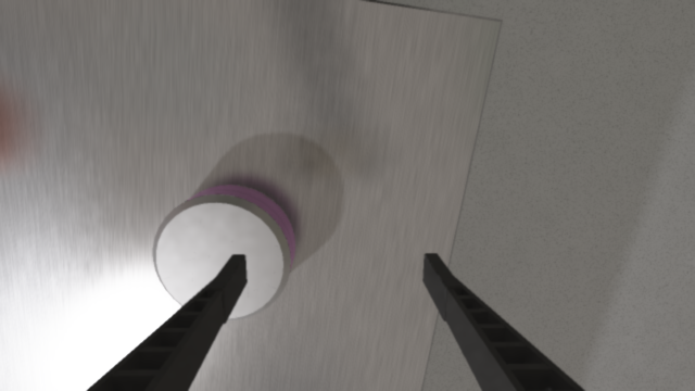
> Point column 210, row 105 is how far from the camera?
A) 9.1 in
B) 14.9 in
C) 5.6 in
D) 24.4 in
A
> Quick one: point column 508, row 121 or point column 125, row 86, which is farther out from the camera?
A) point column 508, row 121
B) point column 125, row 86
A
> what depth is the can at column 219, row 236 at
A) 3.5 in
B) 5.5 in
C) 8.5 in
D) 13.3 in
C
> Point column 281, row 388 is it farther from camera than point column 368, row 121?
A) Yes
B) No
A
